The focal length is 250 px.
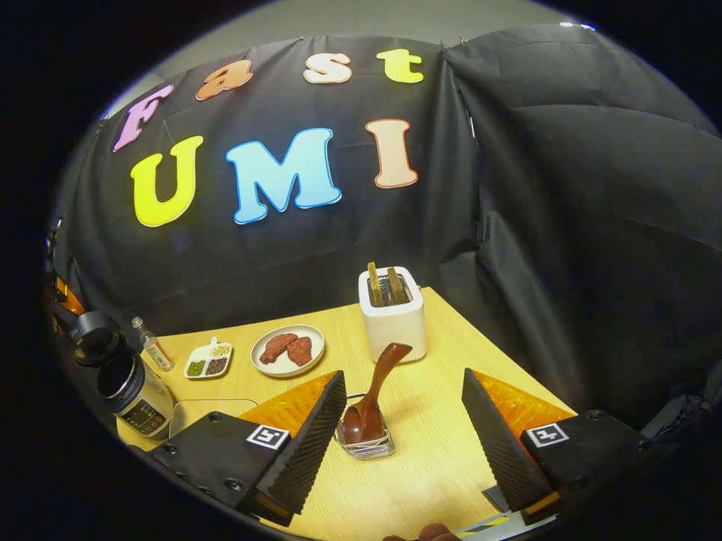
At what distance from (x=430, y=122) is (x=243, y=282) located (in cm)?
101.2

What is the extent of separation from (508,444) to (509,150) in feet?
3.312

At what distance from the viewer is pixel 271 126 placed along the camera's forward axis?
63.1 cm

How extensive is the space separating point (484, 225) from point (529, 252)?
9.69 inches

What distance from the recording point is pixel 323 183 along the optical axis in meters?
0.750

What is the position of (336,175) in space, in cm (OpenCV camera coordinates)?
(-9.3, -36.4, 75.7)

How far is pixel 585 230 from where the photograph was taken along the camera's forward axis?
1.595ft

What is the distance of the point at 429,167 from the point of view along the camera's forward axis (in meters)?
0.867

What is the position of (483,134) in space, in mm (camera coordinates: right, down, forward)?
(492, -680, 772)

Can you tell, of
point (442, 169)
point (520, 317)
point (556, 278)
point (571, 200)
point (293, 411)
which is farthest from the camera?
point (442, 169)

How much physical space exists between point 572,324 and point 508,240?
0.461 m

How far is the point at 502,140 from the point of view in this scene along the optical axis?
0.696 metres

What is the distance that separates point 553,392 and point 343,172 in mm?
1243

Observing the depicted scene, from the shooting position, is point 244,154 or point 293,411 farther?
point 244,154

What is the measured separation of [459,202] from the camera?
2.968 ft

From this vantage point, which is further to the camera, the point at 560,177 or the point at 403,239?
the point at 403,239

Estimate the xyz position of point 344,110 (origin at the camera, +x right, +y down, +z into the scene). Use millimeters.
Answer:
(-94, -661, 690)

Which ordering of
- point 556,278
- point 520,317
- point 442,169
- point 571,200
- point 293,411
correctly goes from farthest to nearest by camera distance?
point 442,169 → point 520,317 → point 556,278 → point 571,200 → point 293,411

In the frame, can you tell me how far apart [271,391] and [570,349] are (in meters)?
0.970

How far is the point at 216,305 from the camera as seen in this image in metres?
0.734

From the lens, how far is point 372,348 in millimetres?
474

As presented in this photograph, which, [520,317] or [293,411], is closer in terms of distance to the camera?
[293,411]

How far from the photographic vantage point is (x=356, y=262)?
2.842 ft
